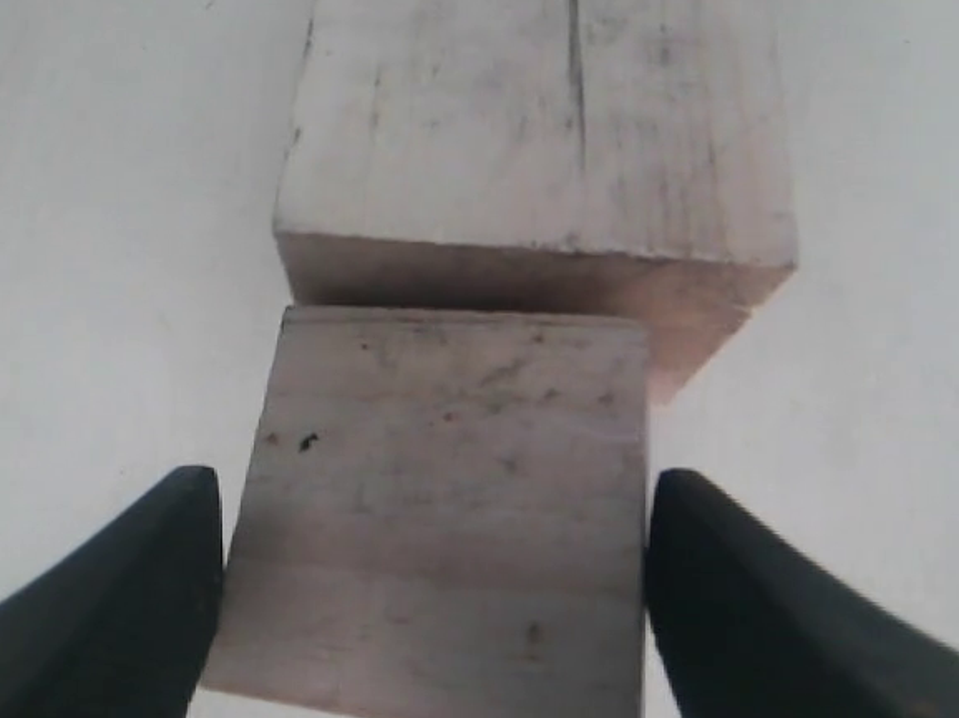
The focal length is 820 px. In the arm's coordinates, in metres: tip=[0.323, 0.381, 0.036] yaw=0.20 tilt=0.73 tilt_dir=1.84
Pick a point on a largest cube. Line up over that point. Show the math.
Largest cube: at (543, 93)
Spot straight below the gripper: (428, 519)
Offset right in the image: about 0.018 m
Offset up in the image: about 0.064 m
Image right, in the arm's axes = (cos(yaw), sin(yaw)) = (cos(0.20), sin(0.20)) = (0.980, 0.199)
Image up, in the arm's axes = (-sin(yaw), cos(yaw)) = (-0.199, 0.980)
Move = offset right * image right + offset up * image up = 0.018 * (0.980, 0.199) + 0.064 * (-0.199, 0.980) = (0.005, 0.066) m
Target = tip + move = (0.323, 0.381) + (0.005, 0.066) = (0.328, 0.447) m
Distance to move = sqrt(0.005^2 + 0.066^2) = 0.066 m
Lined up to begin with (within 0.02 m)? 0.066 >= 0.02, so no
